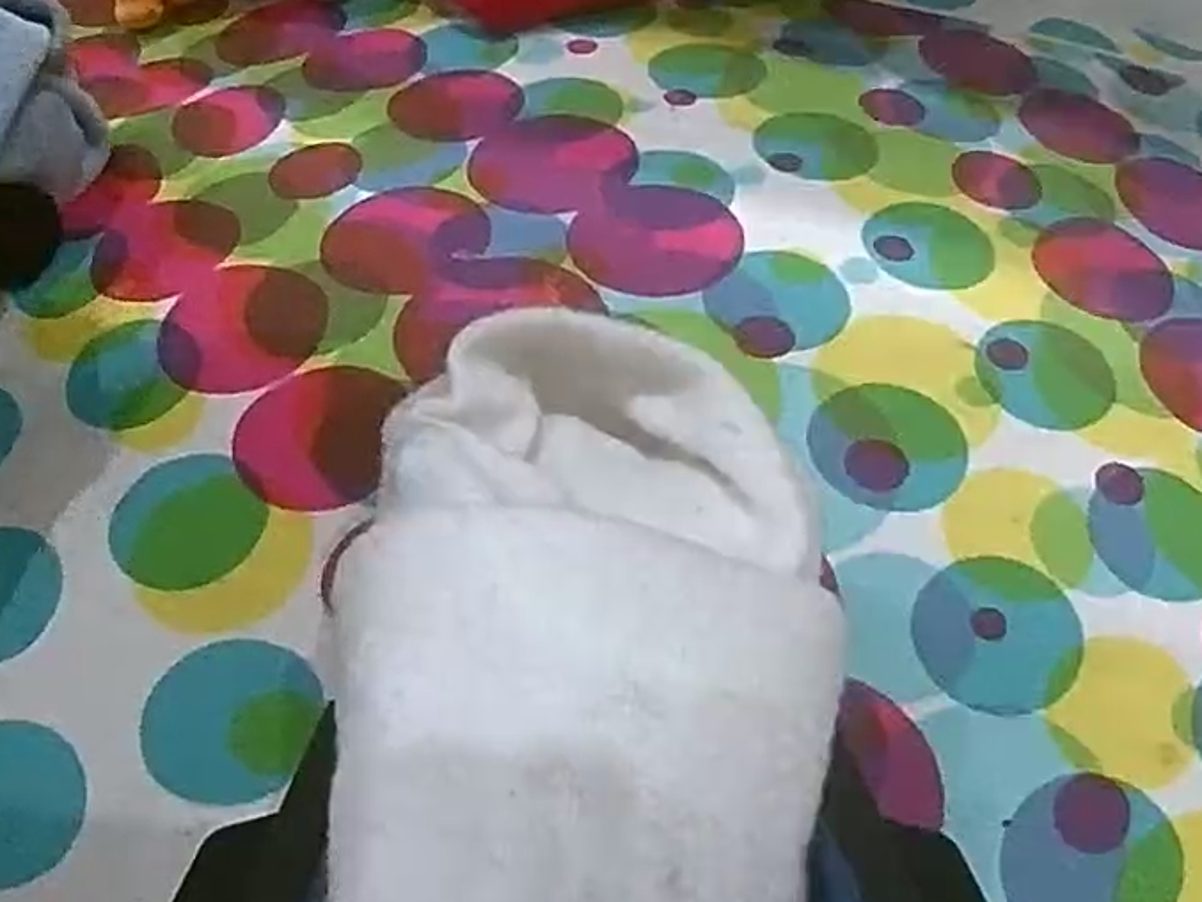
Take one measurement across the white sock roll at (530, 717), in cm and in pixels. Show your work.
Actual size ≈ 4.2 cm
Endpoints: (336, 712), (835, 725)
Size in the image = √((835 - 336)² + (725 - 712)²) = 499 px
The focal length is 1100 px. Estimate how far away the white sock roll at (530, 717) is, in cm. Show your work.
Depth = focal length · actual size / size in the image = 1100 · 4.2 / 499 = 9.3 cm
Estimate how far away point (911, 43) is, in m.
0.232
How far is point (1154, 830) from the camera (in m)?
0.118
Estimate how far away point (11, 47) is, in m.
0.165
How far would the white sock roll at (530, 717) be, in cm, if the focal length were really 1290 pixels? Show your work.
Depth = focal length · actual size / size in the image = 1290 · 4.2 / 499 = 10.9 cm
